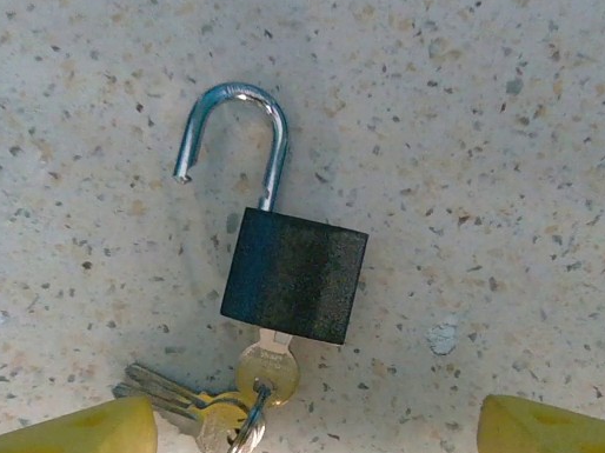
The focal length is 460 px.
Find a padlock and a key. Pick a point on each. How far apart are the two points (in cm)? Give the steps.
Padlock: at (297, 267), depth ≈ 11.2 cm
Key: at (220, 415), depth ≈ 11.9 cm
Difference in the image plane ≈ 4.4 cm
Depth difference = 11.9 - 11.2 = 0.7 cm
Straight-line distance = sqrt(difference in the image plane^2 + depth difference^2) = sqrt(4.4^2 + 0.7^2) = 4.5 cm
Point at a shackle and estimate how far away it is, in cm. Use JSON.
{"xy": [233, 91], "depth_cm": 12.1}
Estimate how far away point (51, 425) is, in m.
0.08
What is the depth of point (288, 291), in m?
0.11
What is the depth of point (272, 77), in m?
0.13
